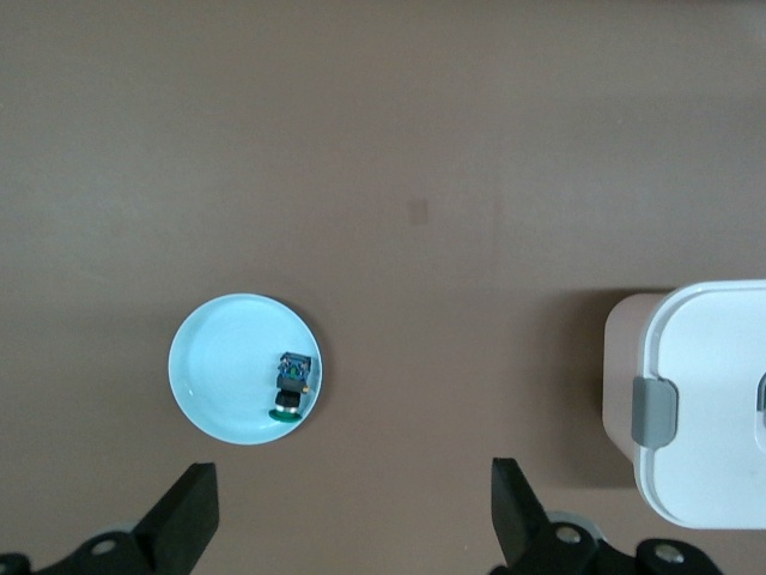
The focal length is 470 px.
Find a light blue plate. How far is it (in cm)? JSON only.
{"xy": [212, 367], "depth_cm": 57.4}
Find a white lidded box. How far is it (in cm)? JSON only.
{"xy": [706, 359], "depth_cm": 41.6}
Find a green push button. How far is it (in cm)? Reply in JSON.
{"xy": [290, 386], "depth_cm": 54.5}
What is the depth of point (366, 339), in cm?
57.4
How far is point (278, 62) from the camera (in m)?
0.545
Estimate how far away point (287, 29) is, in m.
0.542
